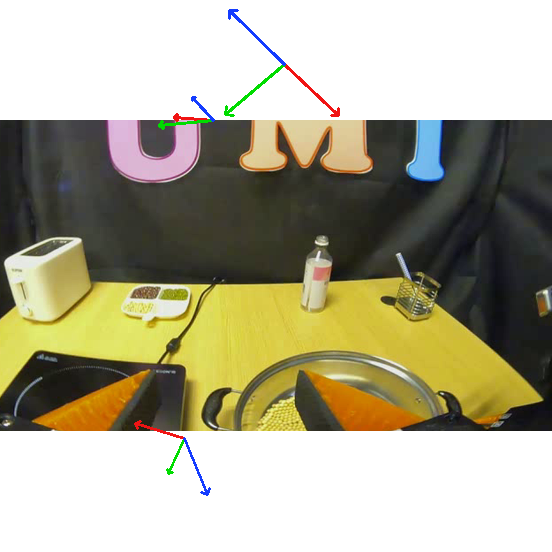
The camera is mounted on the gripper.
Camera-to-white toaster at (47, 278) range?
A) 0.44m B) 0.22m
A
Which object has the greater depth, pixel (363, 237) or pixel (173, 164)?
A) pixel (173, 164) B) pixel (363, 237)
B
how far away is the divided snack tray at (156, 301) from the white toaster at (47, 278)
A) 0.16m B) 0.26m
B
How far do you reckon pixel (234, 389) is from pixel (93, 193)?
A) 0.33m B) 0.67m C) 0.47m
B
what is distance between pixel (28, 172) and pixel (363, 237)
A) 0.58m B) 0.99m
B
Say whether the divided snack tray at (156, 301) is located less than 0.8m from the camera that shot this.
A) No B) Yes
B
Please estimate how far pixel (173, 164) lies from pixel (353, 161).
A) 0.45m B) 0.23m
A
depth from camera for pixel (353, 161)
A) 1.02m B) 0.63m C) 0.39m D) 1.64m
B
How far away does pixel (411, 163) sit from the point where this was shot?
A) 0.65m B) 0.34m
A
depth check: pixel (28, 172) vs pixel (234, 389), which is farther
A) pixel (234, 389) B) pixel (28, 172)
B
